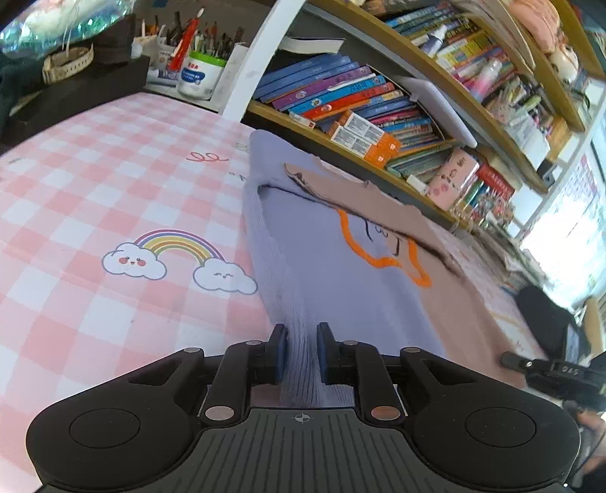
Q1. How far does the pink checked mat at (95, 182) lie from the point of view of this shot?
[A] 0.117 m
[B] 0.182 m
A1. [B] 0.182 m

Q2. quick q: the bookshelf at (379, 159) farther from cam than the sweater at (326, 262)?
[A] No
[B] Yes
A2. [B] Yes

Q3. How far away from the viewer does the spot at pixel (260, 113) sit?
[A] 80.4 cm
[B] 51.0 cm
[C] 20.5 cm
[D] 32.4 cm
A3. [B] 51.0 cm

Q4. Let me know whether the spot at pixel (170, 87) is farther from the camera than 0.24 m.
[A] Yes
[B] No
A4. [A] Yes

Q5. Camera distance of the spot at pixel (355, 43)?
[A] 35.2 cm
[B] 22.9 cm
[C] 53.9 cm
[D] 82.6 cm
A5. [C] 53.9 cm

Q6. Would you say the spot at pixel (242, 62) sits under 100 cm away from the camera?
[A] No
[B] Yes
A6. [B] Yes

